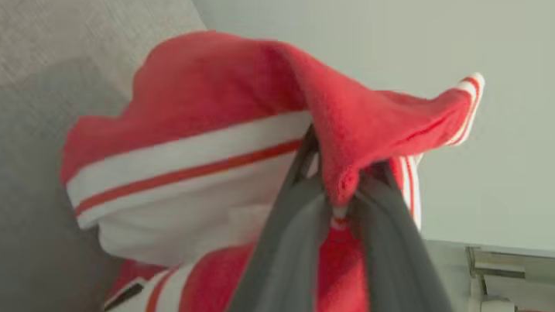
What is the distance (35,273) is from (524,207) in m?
0.719

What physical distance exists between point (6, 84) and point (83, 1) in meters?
0.058

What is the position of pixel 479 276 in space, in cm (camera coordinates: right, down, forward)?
(216.1, 129.7, 396.4)

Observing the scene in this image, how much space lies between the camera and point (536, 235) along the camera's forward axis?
69.0 cm

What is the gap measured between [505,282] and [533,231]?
3894 mm

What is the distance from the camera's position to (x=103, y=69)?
208 mm

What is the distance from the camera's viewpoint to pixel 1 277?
0.170 metres

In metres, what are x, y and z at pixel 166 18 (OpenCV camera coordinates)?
(-0.073, -0.091, 0.250)

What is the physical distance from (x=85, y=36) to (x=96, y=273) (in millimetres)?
119

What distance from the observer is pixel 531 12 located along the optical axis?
0.388 meters

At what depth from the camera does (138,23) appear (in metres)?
0.228

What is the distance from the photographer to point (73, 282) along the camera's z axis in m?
0.194

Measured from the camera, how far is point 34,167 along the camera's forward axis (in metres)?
0.179

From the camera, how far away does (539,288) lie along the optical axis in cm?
370.3

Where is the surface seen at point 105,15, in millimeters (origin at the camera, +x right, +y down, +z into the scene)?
(-93, -76, 209)

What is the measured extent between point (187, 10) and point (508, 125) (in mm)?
490

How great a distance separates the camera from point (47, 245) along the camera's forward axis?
184mm
